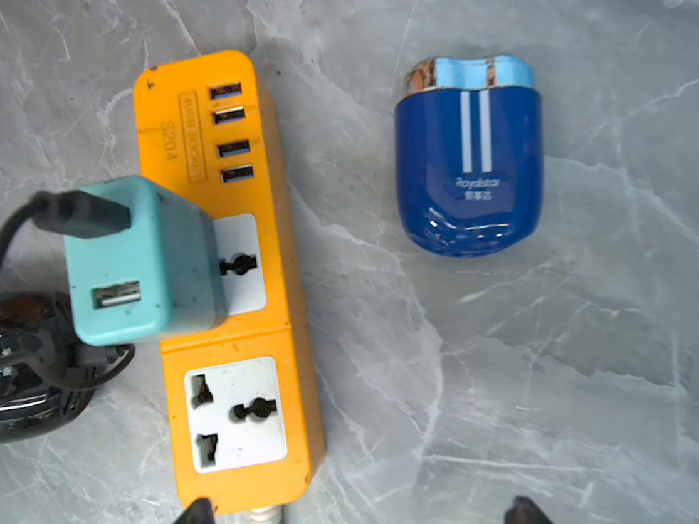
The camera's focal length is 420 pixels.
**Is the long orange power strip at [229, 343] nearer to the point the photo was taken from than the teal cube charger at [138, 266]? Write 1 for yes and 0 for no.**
0

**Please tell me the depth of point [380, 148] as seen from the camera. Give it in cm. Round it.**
19 cm

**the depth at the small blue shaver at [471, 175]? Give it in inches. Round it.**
6 in

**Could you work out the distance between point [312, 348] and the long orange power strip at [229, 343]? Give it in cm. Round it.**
4 cm

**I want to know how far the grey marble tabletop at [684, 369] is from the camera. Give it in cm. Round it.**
17 cm

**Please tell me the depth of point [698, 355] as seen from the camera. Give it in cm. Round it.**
17 cm

